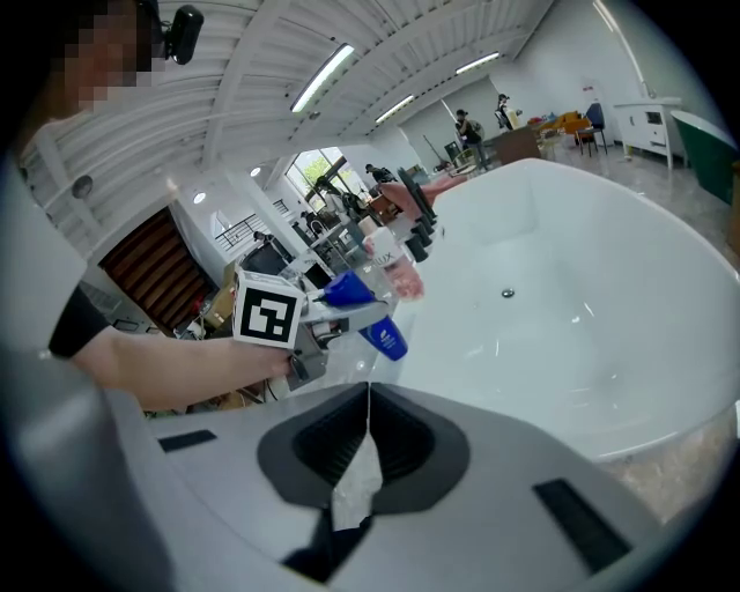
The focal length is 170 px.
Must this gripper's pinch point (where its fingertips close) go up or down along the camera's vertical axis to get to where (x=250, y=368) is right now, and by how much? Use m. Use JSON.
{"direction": "down", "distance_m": 0.034}

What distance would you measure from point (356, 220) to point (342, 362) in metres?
2.13

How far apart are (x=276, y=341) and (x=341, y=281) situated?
108 mm

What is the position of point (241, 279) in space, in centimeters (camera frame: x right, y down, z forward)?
(-12.9, -1.8, 14.6)

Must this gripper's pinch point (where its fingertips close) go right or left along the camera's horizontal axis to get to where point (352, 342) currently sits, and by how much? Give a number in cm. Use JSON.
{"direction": "left", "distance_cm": 17.9}

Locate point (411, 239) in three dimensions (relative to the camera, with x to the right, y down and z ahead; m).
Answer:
(0.116, -0.175, 0.507)

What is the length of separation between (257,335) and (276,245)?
3.09 metres

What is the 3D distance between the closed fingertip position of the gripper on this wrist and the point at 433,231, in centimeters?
69.3

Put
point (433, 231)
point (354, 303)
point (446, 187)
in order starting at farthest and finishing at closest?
point (446, 187)
point (433, 231)
point (354, 303)

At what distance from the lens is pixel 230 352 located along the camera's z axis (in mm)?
169

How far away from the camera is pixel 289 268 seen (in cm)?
204.2

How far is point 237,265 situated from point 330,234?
1521 millimetres

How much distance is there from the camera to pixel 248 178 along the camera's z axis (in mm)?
2059

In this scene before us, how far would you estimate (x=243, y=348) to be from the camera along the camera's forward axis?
17.5 centimetres

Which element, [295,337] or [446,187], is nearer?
[295,337]

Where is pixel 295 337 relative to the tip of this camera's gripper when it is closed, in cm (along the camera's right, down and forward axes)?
(-7.7, -1.0, 7.0)

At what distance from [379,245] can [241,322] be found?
270 millimetres

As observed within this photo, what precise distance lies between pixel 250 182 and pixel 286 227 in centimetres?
96.7

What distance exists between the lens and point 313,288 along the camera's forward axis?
2216mm

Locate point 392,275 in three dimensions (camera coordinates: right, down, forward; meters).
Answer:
(0.043, -0.047, 0.374)

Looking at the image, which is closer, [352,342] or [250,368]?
[250,368]

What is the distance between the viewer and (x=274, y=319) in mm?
160

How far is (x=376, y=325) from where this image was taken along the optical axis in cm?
26.4

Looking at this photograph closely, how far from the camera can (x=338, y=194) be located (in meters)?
2.41

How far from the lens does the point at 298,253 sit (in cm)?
256.0

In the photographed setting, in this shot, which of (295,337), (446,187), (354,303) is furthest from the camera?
(446,187)
